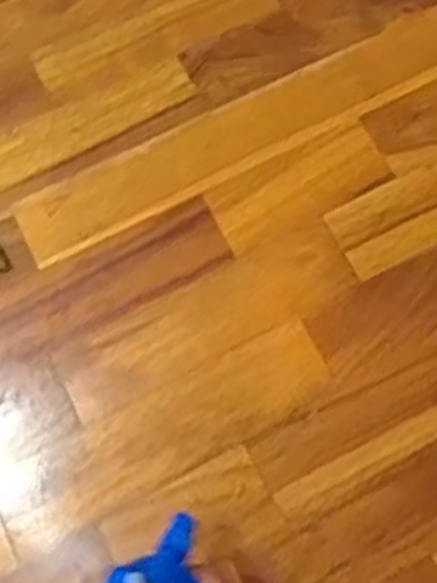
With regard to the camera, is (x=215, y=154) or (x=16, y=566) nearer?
(x=16, y=566)

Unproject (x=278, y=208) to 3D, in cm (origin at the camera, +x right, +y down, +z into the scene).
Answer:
(3.9, -5.5, 55.4)

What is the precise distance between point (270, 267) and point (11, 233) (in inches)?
6.64

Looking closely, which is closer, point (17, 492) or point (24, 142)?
point (17, 492)

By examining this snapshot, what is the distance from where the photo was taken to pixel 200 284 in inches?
21.32

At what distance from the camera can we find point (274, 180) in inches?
22.00

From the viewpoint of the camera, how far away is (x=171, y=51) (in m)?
0.580

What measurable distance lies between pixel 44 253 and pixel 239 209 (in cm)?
12.9

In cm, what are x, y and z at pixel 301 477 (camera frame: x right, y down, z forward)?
(4.8, 10.5, 51.2)

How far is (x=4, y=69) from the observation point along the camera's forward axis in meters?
0.580

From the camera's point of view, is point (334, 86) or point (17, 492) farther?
point (334, 86)

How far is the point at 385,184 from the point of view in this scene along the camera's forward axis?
0.556m

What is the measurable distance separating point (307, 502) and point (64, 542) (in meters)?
0.138

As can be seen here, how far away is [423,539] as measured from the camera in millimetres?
504

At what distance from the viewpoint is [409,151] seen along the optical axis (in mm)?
565

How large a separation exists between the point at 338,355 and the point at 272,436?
0.063m

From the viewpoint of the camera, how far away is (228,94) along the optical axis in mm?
575

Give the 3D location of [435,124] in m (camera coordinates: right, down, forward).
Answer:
(0.148, -0.114, 0.571)

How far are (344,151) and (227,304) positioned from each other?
13.0cm

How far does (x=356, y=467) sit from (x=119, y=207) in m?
0.215

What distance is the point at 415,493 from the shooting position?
0.510m
